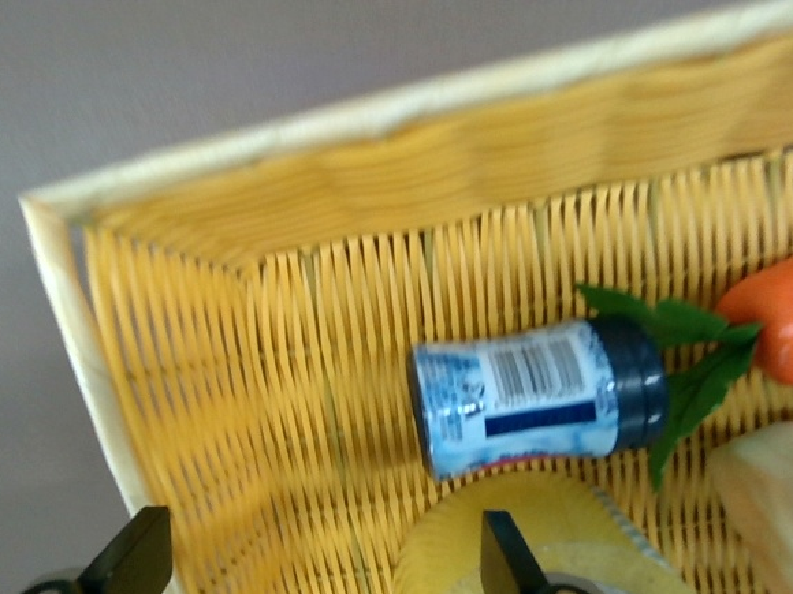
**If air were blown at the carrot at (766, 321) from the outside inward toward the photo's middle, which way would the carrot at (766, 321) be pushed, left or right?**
left

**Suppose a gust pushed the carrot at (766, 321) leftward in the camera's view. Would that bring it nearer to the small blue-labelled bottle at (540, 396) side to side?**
yes

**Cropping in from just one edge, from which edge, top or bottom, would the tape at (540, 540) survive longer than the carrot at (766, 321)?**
top

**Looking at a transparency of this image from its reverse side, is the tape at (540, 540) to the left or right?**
left

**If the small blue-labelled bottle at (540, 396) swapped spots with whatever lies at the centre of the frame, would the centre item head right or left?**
right

